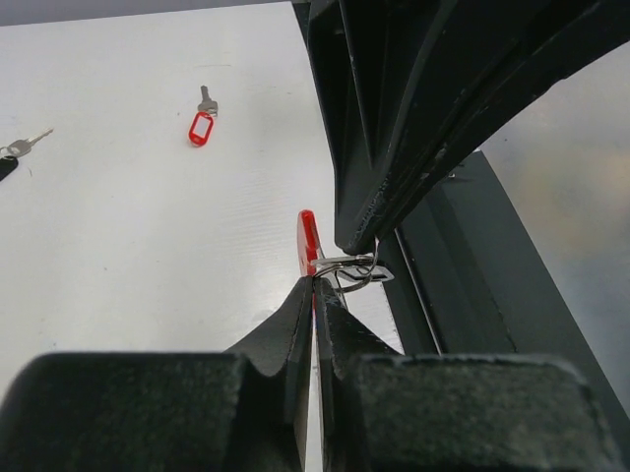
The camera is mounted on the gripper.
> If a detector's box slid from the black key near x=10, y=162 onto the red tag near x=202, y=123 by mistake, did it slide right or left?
Right.
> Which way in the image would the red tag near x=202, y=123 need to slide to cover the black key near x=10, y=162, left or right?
Left.
